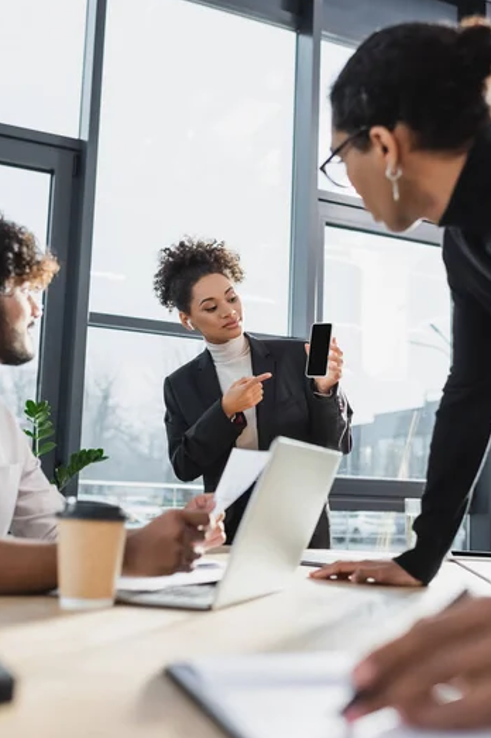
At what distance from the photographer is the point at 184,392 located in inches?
100

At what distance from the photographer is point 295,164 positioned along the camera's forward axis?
382 centimetres

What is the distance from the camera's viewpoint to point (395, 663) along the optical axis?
0.49 m

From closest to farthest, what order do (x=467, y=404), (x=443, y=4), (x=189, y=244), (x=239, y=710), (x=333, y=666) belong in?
(x=239, y=710), (x=333, y=666), (x=467, y=404), (x=189, y=244), (x=443, y=4)

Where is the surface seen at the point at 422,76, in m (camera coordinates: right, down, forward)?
(0.28, -0.46, 1.31)

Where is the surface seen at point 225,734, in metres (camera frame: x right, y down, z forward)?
(-0.01, 0.21, 0.48)

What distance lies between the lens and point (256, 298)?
3.63 m

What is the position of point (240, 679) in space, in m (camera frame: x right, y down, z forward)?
(0.00, 0.22, 0.57)

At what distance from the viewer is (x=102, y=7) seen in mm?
3381

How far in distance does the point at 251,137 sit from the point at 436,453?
103 inches

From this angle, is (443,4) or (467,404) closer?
(467,404)

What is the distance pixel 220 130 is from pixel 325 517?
196cm

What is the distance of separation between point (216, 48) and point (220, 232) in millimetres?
866

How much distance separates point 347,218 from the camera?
151 inches

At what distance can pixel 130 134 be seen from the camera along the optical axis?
11.3 feet

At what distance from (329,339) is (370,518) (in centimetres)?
170

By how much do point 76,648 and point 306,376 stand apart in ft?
5.75

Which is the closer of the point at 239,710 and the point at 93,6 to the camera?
the point at 239,710

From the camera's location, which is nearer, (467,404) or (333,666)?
(333,666)

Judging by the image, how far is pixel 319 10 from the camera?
12.7 ft

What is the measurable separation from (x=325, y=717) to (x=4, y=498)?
41.4 inches

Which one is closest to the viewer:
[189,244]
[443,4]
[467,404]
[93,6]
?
[467,404]

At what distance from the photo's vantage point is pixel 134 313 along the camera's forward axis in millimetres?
3318
